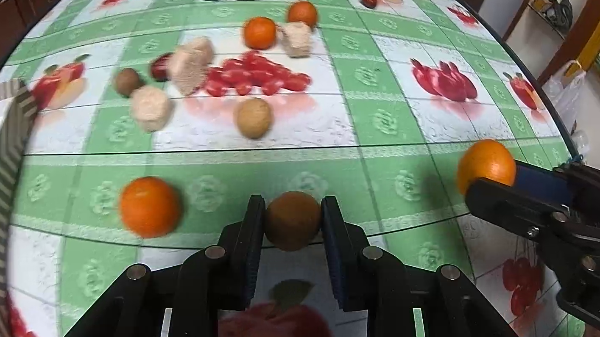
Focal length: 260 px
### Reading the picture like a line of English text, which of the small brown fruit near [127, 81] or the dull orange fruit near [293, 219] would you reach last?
the dull orange fruit

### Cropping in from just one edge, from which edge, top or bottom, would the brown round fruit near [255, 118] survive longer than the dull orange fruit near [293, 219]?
bottom

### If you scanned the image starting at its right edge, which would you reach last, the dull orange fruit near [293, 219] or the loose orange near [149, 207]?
the loose orange

